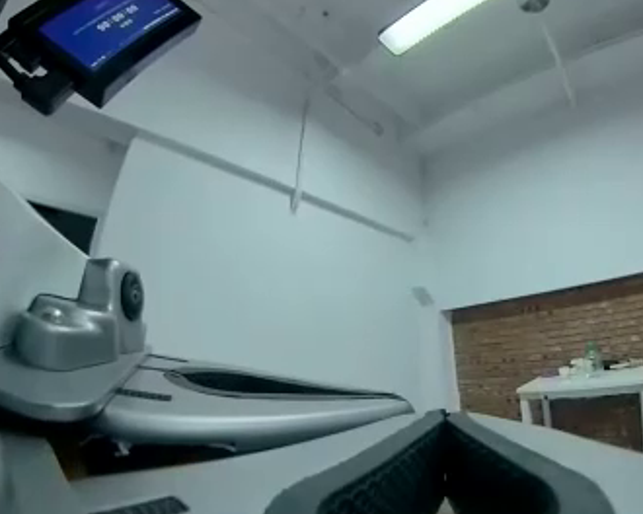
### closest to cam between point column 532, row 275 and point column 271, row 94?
point column 532, row 275

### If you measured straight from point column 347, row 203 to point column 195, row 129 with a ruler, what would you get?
4 ft

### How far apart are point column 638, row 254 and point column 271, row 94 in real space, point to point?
9 ft

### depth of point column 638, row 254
4 ft

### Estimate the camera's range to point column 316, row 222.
7 ft

